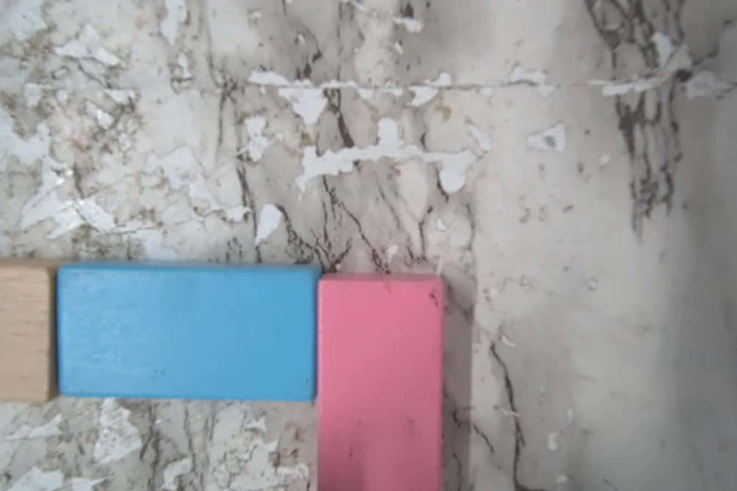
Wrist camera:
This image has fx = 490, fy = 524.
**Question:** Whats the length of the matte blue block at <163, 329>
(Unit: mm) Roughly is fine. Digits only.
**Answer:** 58

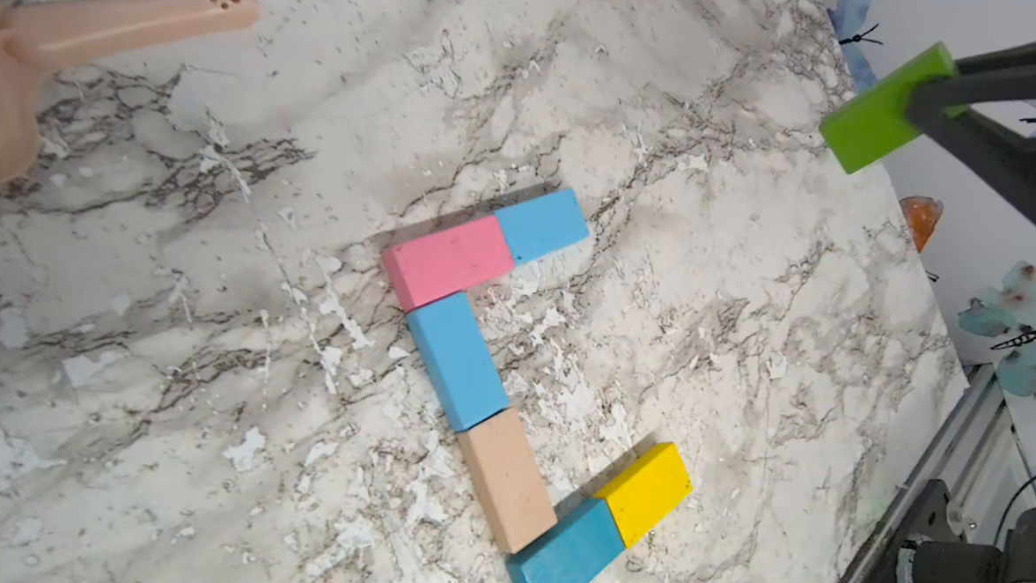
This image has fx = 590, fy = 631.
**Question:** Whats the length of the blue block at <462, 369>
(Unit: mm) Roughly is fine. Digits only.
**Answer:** 58

